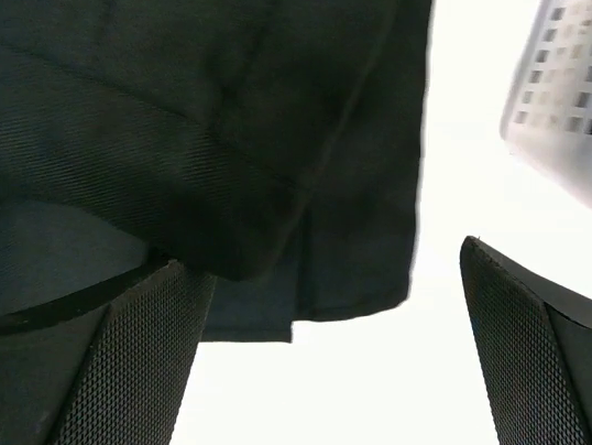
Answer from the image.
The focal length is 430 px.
Operator: Where is the fabric at (209, 90) left-right relative to the gripper fingers, and how far in mm? No need to be exact.
Robot: I'd say 37 millimetres to the left.
Operator: Would the fabric at (209, 90) remain out ahead of the end effector after it moves 52 millimetres forward? True or false?
Robot: False.
